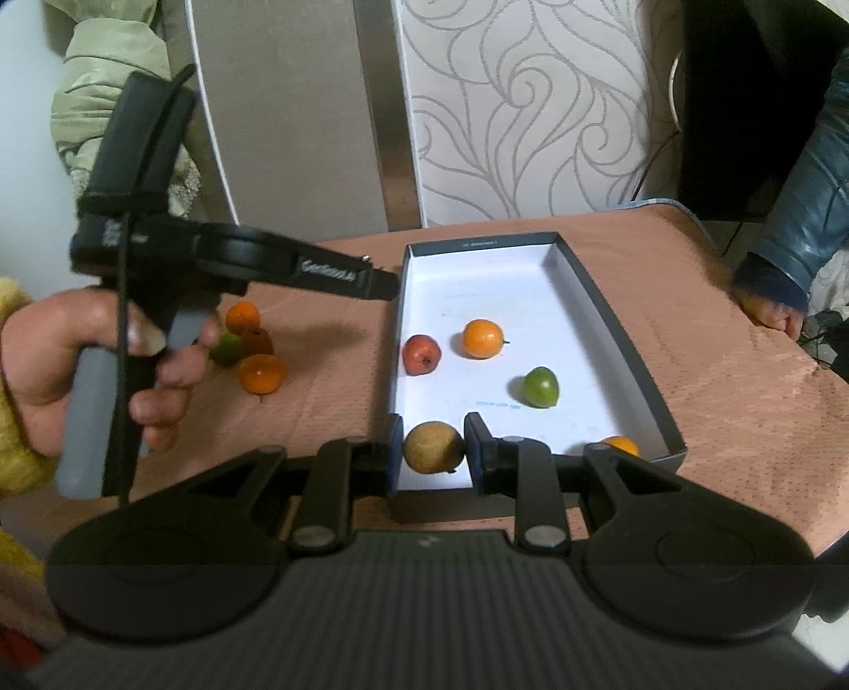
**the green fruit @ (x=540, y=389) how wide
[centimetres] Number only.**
2.6

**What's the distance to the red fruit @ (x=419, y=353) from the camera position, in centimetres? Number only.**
30.4

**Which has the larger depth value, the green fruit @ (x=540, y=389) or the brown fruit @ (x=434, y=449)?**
green fruit

